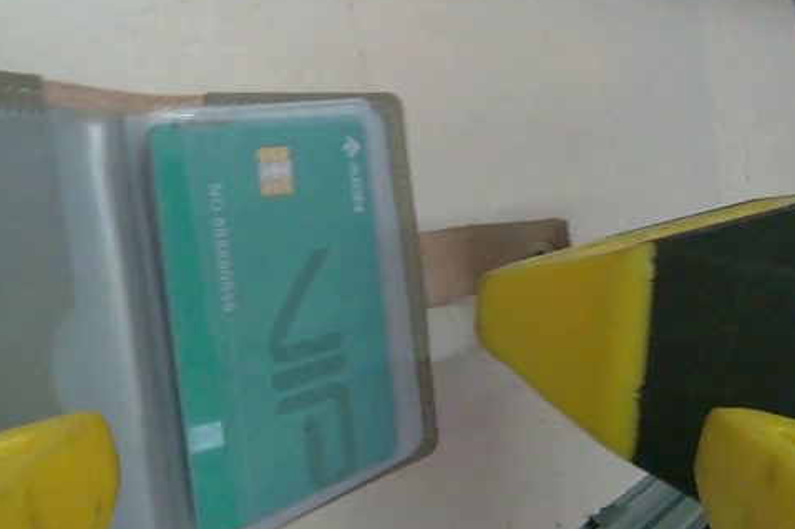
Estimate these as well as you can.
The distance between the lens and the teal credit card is 5.9 inches.
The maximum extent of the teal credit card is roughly 3.6 inches.
